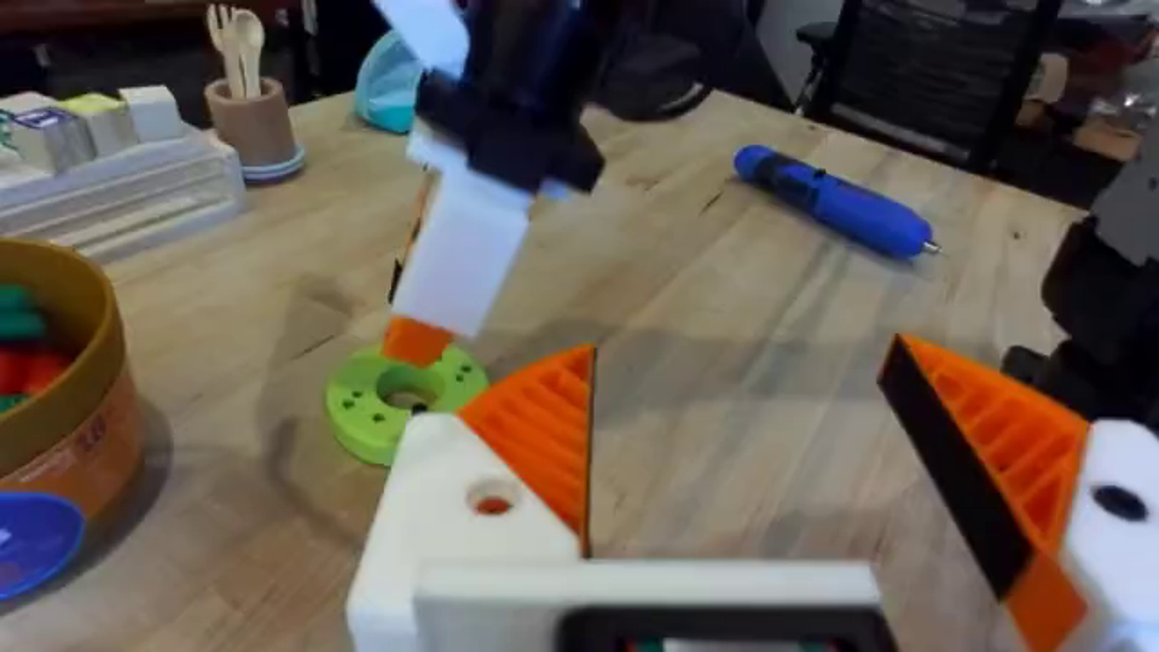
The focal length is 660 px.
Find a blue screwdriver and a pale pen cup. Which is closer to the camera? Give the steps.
Blue screwdriver: pixel (833, 196), depth ≈ 62.0 cm
Pale pen cup: pixel (250, 113), depth ≈ 52.5 cm
Comparison: 52.5 < 62.0
Closer: pale pen cup
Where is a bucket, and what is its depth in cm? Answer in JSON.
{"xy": [73, 453], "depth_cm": 25.1}
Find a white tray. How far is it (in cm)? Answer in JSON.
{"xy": [109, 172], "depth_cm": 45.2}
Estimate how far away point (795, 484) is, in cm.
37.7
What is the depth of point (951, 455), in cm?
13.9
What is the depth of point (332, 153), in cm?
62.1
